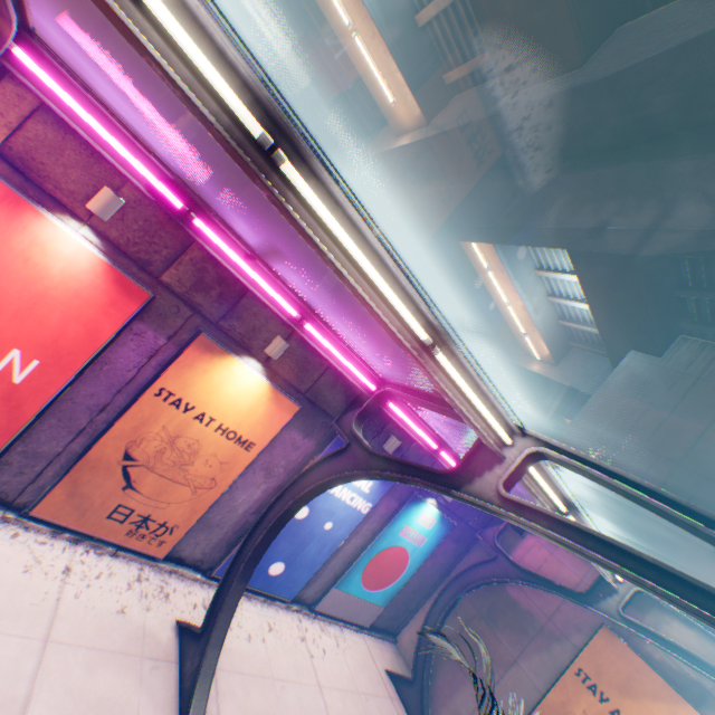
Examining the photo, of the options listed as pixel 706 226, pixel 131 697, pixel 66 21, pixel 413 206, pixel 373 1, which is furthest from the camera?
pixel 413 206

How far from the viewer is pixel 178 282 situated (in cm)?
617

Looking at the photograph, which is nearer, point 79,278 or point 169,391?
point 79,278

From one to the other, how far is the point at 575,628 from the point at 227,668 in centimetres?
926

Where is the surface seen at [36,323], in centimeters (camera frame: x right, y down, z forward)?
(-489, -52, 545)

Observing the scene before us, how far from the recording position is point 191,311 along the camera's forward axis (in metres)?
6.46

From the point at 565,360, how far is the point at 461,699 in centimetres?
1555

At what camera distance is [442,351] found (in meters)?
4.01

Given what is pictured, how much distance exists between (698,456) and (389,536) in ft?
31.1

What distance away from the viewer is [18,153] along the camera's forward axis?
4.86 metres

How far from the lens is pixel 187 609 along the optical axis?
738 cm

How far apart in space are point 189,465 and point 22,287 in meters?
4.06

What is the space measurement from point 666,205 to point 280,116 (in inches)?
316

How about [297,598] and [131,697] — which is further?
[297,598]

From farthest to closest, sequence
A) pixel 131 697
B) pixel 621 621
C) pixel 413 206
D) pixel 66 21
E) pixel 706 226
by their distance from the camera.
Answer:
pixel 413 206 → pixel 621 621 → pixel 706 226 → pixel 131 697 → pixel 66 21

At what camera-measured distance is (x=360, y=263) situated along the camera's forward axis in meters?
3.16

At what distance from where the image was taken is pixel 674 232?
320 inches

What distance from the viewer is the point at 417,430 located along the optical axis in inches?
328

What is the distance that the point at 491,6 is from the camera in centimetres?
783

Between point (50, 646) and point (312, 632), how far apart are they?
6.46 metres

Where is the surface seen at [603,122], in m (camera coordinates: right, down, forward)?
(4.97, -4.74, 7.21)

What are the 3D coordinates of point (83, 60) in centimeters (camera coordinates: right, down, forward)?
(-374, -404, 488)

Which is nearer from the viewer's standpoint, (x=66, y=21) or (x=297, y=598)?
(x=66, y=21)
